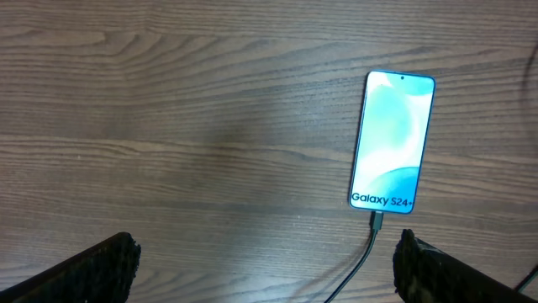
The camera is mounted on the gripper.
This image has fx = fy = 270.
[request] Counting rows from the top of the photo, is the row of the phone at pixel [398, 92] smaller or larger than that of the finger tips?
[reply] smaller
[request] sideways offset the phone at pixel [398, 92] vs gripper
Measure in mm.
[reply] 144 to the right
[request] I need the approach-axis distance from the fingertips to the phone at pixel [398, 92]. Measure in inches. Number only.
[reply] 9.1
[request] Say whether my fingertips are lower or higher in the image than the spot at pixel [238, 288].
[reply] higher
